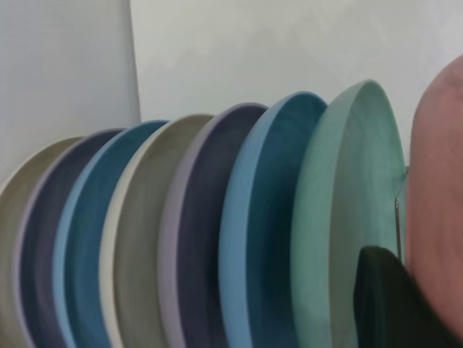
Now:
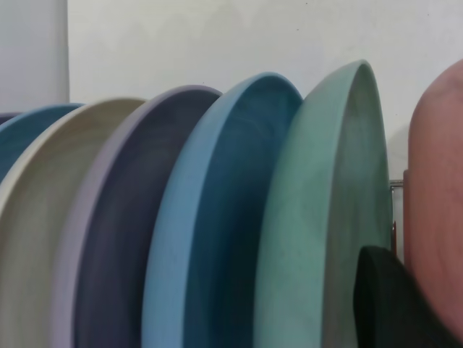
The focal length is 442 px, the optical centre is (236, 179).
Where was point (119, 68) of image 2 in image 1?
[180, 86]
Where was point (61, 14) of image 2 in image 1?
[130, 46]
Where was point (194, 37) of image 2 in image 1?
[240, 56]
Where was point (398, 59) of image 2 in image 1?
[413, 61]
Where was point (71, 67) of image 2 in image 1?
[142, 89]
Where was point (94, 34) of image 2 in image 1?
[158, 60]
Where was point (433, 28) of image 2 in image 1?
[441, 32]
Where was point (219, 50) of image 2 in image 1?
[261, 65]
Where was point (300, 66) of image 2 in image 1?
[330, 72]
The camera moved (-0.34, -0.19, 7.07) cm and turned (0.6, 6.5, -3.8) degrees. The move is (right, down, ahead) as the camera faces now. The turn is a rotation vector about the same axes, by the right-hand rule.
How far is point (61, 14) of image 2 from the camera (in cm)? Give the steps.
In image 1: (130, 46)
Lens distortion: small
Without the rotation = (130, 46) rotated by (-0.6, -6.5, 3.8) degrees = (85, 38)
Parallax in x = 85 - 61 = 24 px
Pixels from centre = 85 - 236 = -151 px
Depth = (focal length * move right - pixels from centre * move ahead) / parallax = (442 * (-0.34) - (-151) * 7.07) / 24 = (-150.28 - (-1067.57)) / 24 = 917.29 / 24 = 38.2 cm
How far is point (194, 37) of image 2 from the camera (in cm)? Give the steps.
In image 1: (240, 56)
Lens distortion: small
Without the rotation = (240, 56) rotated by (-0.6, -6.5, 3.8) degrees = (198, 59)
Parallax in y = 59 - 37 = 22 px
Pixels from centre = 59 - 179 = -120 px
Depth = (focal length * move down - pixels from centre * move ahead) / parallax = (442 * (-0.19) - (-120) * 7.07) / 22 = (-83.98 - (-848.4)) / 22 = 764.42 / 22 = 34.7 cm
